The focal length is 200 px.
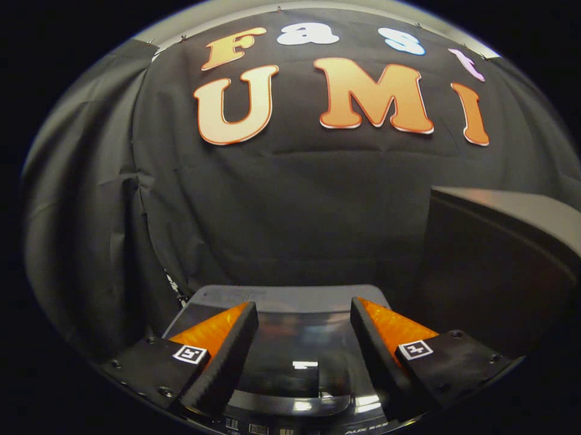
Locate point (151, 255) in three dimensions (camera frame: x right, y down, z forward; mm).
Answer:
(-583, 175, 643)

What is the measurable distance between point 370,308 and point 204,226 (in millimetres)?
674

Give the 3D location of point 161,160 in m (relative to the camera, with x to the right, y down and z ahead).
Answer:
(-0.503, -0.253, 0.601)

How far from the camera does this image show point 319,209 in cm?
57.5

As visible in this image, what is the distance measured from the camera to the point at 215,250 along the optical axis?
27.92 inches

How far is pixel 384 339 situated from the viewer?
77 mm

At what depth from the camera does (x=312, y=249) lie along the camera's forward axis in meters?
0.618

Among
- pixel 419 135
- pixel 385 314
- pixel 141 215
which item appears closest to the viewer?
pixel 385 314

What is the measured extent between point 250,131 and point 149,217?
1.773ft

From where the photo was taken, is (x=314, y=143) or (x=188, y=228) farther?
(x=188, y=228)

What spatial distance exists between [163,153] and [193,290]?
0.682 metres

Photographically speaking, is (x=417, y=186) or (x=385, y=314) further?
(x=417, y=186)

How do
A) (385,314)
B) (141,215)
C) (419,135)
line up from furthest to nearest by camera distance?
(141,215) > (419,135) > (385,314)

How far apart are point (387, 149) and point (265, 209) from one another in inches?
16.91

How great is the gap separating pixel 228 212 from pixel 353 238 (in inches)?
16.63

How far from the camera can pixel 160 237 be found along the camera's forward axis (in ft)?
2.168

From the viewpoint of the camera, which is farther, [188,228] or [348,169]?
[188,228]

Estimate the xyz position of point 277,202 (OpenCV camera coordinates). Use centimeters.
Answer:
(-4.0, -5.4, 59.0)

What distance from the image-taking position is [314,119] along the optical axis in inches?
19.70

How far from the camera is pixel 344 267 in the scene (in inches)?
24.32

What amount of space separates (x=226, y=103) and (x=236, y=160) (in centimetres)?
24.8

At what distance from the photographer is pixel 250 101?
0.509 meters

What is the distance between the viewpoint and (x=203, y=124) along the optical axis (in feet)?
1.822
